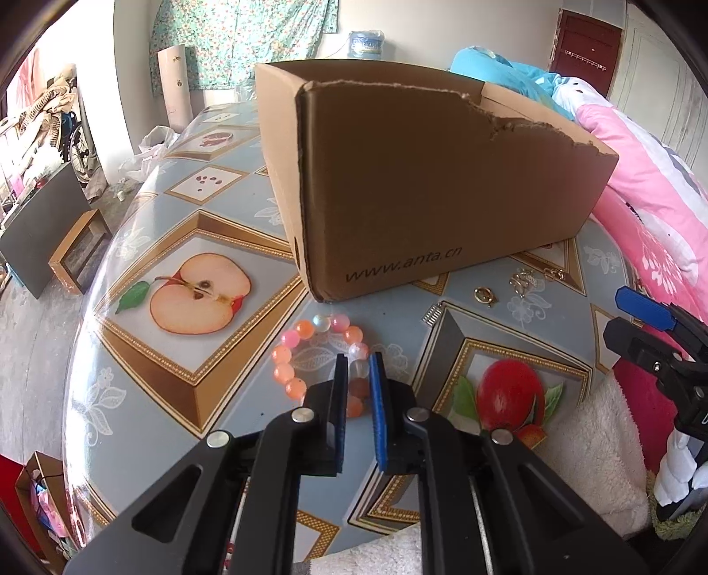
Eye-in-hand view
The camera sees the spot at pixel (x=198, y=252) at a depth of 6.6 in.
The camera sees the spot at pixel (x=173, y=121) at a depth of 49.8 in.
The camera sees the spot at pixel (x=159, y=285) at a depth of 5.8 in.
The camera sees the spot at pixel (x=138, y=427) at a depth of 3.7 in.
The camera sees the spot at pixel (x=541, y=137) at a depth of 3.9 in.
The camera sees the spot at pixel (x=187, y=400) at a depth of 4.3 in.
